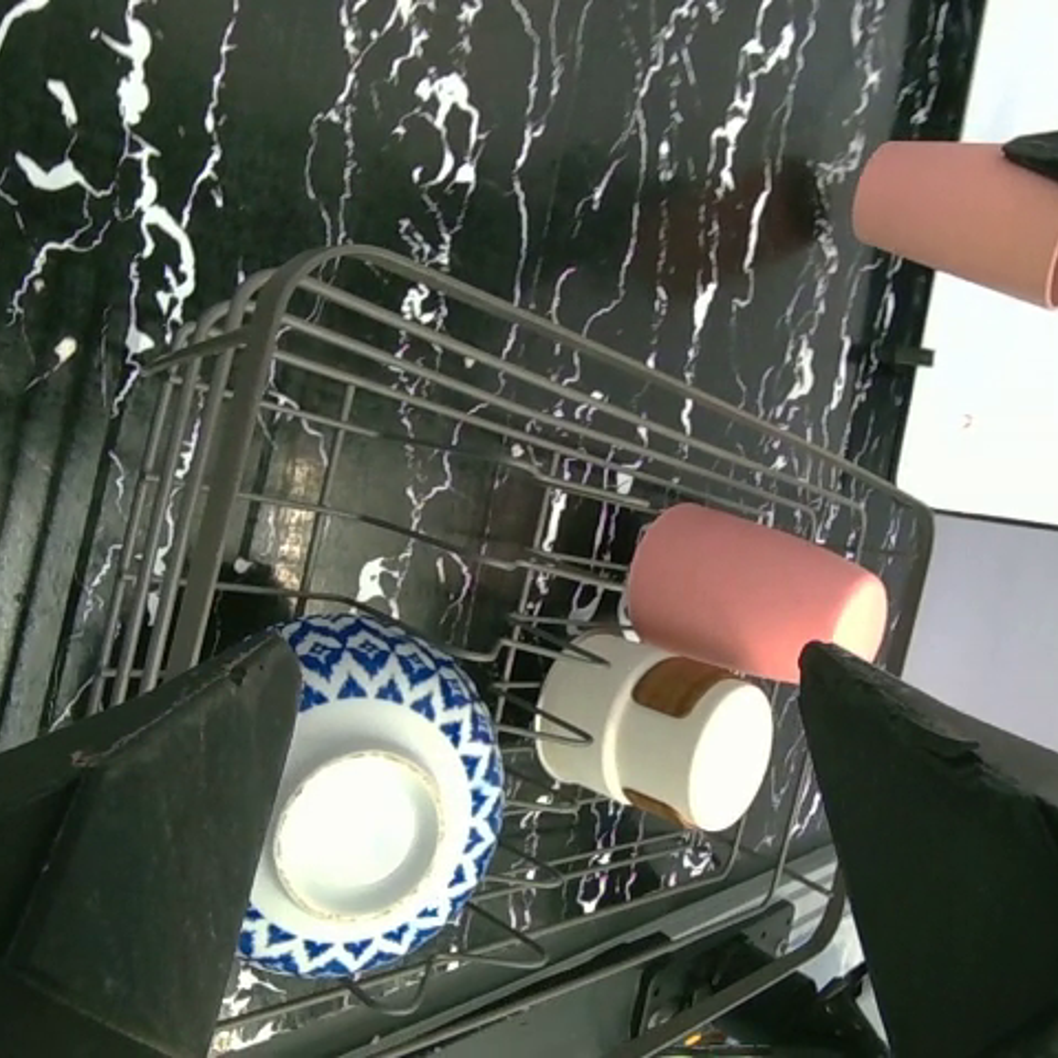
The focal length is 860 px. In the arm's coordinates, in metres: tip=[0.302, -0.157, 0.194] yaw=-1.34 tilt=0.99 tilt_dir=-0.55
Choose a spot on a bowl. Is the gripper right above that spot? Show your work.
Bowl: at (373, 805)
Going straight down, the gripper lands at: (144, 504)
Offset right in the image ≈ 0.020 m
Offset up in the image ≈ -0.076 m
Image right, in the arm's axes = (cos(yaw), sin(yaw)) = (cos(-1.34), sin(-1.34)) = (0.229, -0.973)
Image up, in the arm's axes = (-sin(yaw), cos(yaw)) = (0.973, 0.229)
Move = offset right × image right + offset up × image up = 0.020 × (0.229, -0.973) + (-0.076) × (0.973, 0.229) = (-0.069, -0.037) m
New position = tip + move = (0.302, -0.157) + (-0.069, -0.037) = (0.233, -0.194) m
Length of the move = √((-0.069)² + (-0.037)²) = 0.078 m
Lined up (within 0.02 m)? 0.078 ≥ 0.02, so no
